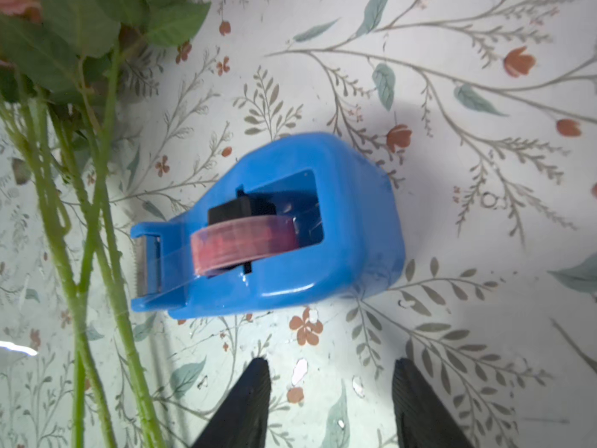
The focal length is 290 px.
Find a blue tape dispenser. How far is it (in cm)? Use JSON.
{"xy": [290, 235], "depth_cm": 10.4}
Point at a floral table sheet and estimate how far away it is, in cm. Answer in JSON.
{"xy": [537, 92], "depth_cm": 11.1}
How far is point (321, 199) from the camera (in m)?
0.090
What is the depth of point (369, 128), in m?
0.139
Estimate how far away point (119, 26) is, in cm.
20.1
